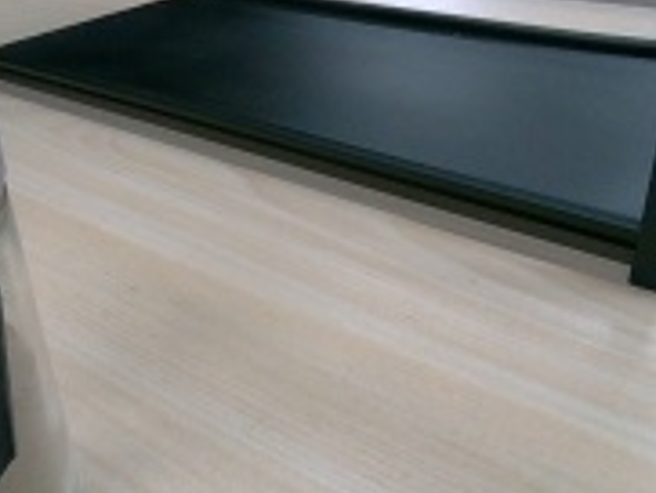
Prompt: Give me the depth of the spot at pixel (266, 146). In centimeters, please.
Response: 28.9 centimeters

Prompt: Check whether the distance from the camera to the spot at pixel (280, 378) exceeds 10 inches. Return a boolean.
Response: false

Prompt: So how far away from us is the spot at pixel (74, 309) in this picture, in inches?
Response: 7.8 inches

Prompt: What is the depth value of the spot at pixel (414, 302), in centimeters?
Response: 19.9 centimeters

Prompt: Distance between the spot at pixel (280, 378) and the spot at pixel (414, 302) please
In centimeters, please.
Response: 4.4 centimeters

